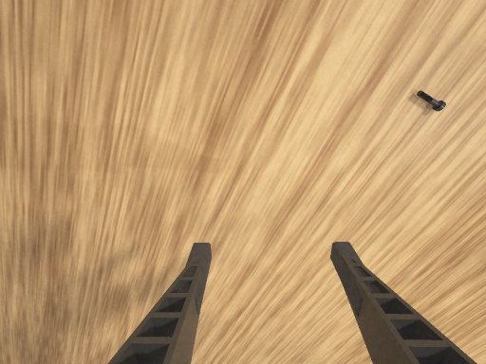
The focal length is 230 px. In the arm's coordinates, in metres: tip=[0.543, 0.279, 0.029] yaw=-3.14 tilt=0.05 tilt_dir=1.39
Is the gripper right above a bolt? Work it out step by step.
Bolt: at (432, 101)
Where the gripper would land: (263, 180)
Gap right in the image ≈ 0.123 m
Gap up in the image ≈ 0.067 m
Image right, in the arm's axes = (cos(yaw), sin(yaw)) = (cos(-3.14), sin(-3.14)) = (-1.000, -0.002)
Image up, in the arm's axes = (-sin(yaw), cos(yaw)) = (0.002, -1.000)
Move = gap right · image right + gap up · image up = 0.123 · (-1.000, -0.002) + 0.067 · (0.002, -1.000) = (-0.123, -0.067) m
New position = tip + move = (0.543, 0.279) + (-0.123, -0.067) = (0.420, 0.212) m
Distance to move = √((-0.123)² + (-0.067)²) = 0.140 m
Lined up (within 0.02 m)? 0.140 ≥ 0.02, so no
